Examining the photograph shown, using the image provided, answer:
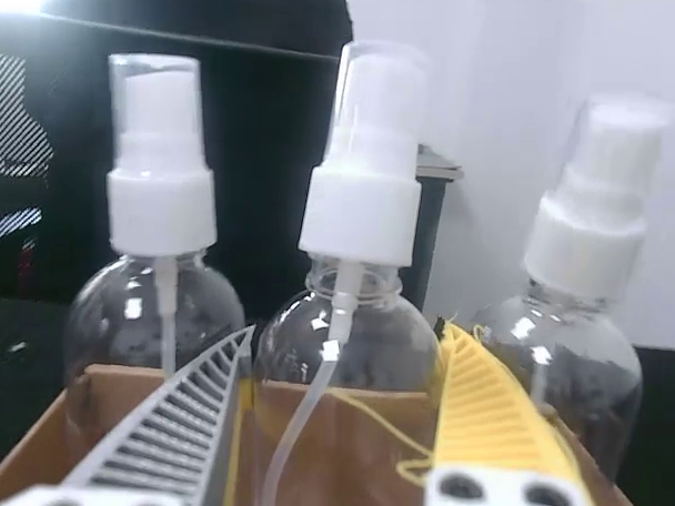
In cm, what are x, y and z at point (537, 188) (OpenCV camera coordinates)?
(46.3, -15.0, 117.8)

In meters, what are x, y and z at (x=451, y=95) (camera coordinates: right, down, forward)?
(0.281, -0.388, 1.248)

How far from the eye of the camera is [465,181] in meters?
1.302

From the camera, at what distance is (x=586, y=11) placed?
1000 millimetres

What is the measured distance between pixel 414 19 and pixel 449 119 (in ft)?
0.843

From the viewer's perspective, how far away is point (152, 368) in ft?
0.446

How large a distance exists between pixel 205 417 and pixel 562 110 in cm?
115.5

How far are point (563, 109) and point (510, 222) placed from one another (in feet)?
0.990

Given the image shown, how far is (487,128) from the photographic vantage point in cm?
122.3

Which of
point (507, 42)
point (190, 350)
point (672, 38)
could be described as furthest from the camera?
point (507, 42)

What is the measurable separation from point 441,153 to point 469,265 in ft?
1.026

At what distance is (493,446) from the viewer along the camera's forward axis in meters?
0.087

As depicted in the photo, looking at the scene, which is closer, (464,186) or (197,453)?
(197,453)

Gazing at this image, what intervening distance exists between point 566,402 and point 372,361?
0.057 m

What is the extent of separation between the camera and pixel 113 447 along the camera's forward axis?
82mm

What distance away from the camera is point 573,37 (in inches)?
40.72

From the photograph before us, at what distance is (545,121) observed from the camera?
1120 mm

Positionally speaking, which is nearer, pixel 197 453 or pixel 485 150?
pixel 197 453

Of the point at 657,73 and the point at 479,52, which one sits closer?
the point at 657,73

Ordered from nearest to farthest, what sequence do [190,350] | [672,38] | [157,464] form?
[157,464], [190,350], [672,38]

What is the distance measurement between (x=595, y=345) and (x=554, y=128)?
1094 mm

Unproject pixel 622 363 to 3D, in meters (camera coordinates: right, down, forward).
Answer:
(0.073, 0.028, 0.132)

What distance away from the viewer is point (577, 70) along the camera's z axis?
103.4 centimetres
